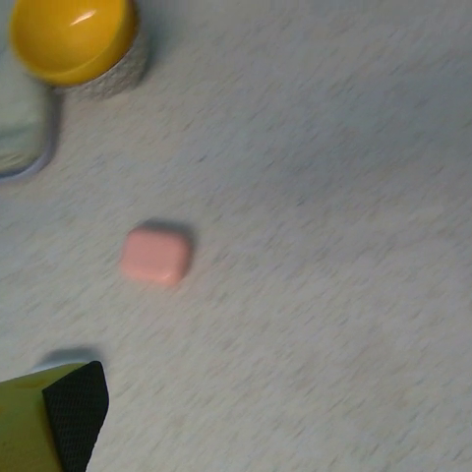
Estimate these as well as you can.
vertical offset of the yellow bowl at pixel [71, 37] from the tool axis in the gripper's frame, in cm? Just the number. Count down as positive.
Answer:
-8.4
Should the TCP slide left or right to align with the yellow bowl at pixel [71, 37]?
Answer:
left
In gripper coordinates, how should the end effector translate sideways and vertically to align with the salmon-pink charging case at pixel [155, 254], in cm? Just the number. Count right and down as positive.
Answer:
(-10.6, 7.6)
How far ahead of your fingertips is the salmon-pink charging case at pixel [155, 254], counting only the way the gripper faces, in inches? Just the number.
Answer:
8.1
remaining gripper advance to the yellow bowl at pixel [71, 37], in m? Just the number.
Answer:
0.338
